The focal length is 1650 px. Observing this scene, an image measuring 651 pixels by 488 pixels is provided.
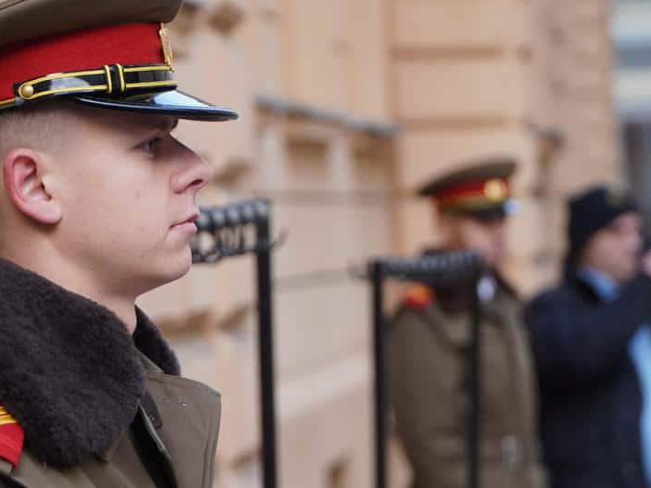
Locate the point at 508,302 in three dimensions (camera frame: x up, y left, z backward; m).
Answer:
(-0.21, -0.65, -5.93)

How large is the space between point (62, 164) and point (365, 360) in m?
6.62

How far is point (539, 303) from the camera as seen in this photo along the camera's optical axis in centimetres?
612

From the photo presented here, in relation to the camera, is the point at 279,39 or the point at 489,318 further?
the point at 279,39

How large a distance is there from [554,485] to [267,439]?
9.56 ft

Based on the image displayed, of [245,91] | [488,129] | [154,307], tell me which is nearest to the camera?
[154,307]

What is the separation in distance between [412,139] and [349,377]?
195cm

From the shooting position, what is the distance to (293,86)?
24.7 ft

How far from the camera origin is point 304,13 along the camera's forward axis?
7.60 metres

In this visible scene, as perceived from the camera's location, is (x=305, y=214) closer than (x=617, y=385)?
No

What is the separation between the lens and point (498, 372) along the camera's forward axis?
5.69 m

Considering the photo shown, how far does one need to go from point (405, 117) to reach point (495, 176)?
3510 millimetres

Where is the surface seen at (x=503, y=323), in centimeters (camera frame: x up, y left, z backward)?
(-28, -62, -576)

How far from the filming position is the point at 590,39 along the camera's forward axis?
17.2m

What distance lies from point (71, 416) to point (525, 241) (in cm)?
819

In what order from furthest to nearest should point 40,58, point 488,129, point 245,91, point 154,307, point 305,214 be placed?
point 488,129 → point 305,214 → point 245,91 → point 154,307 → point 40,58

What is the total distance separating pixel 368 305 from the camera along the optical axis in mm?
8627

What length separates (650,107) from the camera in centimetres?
2860

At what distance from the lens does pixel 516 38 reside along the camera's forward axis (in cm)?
944

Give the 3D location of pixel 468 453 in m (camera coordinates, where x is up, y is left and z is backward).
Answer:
(-0.67, -0.45, -5.26)

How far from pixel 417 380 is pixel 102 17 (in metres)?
3.70

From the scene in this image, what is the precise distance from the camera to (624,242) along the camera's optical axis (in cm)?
603

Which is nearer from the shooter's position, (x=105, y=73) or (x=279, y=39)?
(x=105, y=73)
